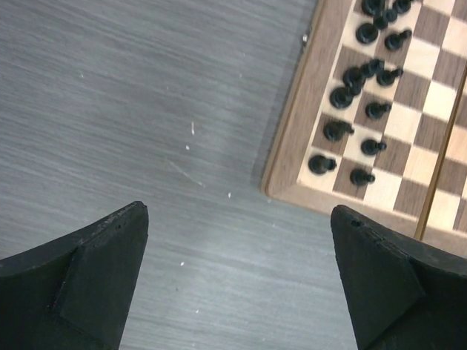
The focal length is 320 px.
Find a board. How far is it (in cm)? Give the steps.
Location: (443, 16)
Edge pixels: (296, 73), (450, 116)
Size in the image = √((450 − 296)² + (116 − 73)²) = 160 px
True size ≈ 14.7 cm
Distance = focal length × true size / size in the image = 320 × 14.7 / 160 = 29.4 cm
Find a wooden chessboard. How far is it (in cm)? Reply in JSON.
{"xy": [430, 142], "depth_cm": 28.7}
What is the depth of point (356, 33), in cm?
27.4
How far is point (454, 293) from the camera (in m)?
0.062
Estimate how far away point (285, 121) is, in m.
0.271
